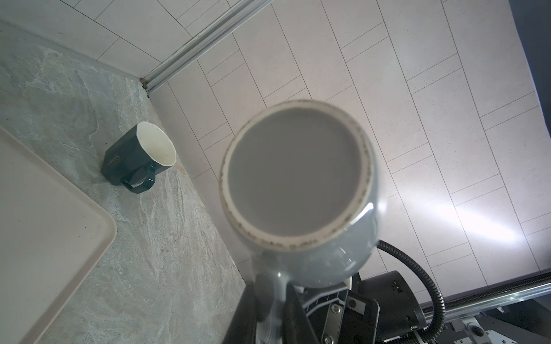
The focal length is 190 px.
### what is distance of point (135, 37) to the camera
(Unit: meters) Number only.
0.479

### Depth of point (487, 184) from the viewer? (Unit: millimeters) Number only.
554

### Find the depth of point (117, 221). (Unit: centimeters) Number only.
34.5

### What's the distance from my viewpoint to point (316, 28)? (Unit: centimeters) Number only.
54.3

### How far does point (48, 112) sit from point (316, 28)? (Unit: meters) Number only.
0.626

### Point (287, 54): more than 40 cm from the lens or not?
yes

